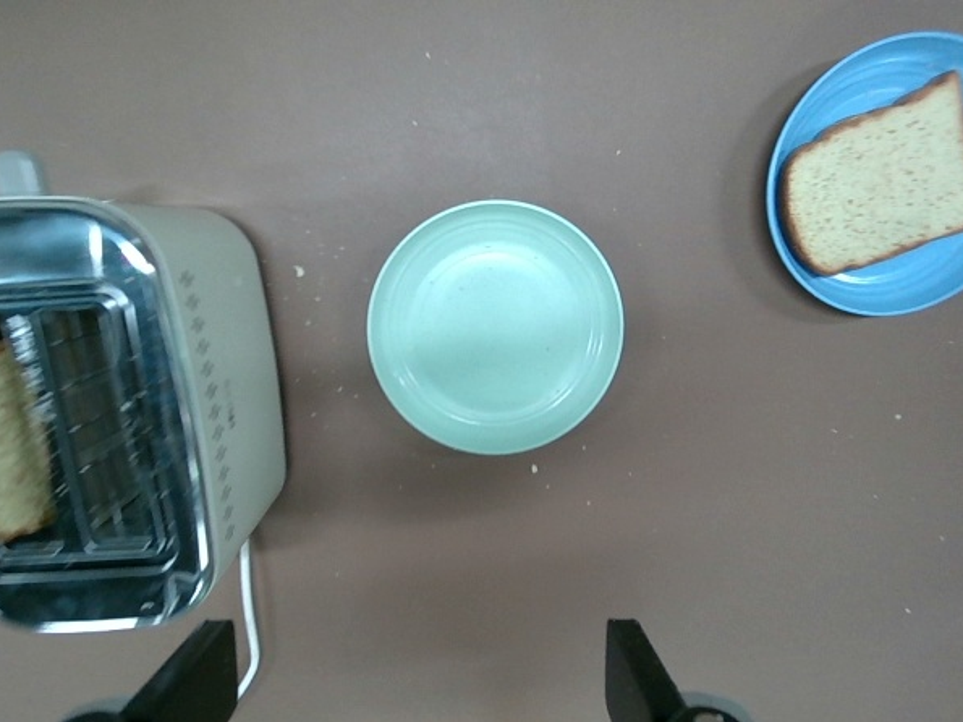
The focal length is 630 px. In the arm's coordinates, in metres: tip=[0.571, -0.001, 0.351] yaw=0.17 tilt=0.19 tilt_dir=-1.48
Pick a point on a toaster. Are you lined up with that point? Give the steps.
Toaster: pixel (128, 308)
Spot straight below the gripper: (456, 348)
Offset right in the picture ≈ -0.166 m
Offset up in the picture ≈ 0.062 m
Picture right, in the arm's axes = (cos(yaw), sin(yaw)) = (cos(0.17), sin(0.17)) = (0.986, 0.169)
Picture up, in the arm's axes = (-sin(yaw), cos(yaw)) = (-0.169, 0.986)
Move = offset right · picture right + offset up · picture up = -0.166 · (0.986, 0.169) + 0.062 · (-0.169, 0.986) = (-0.174, 0.033) m
Target = tip + move = (0.571, -0.001) + (-0.174, 0.033) = (0.397, 0.032) m
Length of the move = √((-0.174)² + 0.033²) = 0.177 m
Lined up (within 0.02 m)? 0.177 ≥ 0.02, so no
